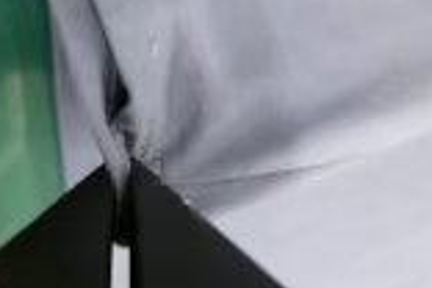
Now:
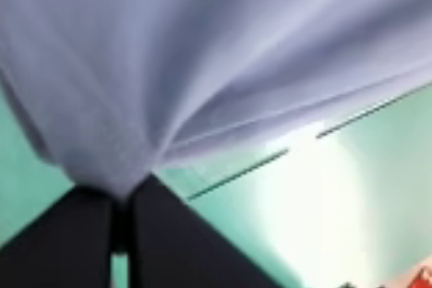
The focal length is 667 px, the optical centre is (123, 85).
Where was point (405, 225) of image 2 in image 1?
out of view
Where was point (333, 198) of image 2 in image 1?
out of view
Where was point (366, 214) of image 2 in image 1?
out of view
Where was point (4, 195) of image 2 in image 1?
out of view
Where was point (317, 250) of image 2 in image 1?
out of view
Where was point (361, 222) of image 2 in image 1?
out of view
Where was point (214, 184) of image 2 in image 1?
out of view
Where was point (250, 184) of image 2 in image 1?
out of view
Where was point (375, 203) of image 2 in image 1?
out of view
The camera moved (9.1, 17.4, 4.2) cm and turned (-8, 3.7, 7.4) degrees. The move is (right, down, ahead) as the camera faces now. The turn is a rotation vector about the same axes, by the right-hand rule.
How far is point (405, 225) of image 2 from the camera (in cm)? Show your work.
Match in image 1: out of view, so can't triangulate
Estimated depth ≈ 50.6 cm
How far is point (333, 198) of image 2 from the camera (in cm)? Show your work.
Match in image 1: out of view, so can't triangulate
Estimated depth ≈ 45.7 cm
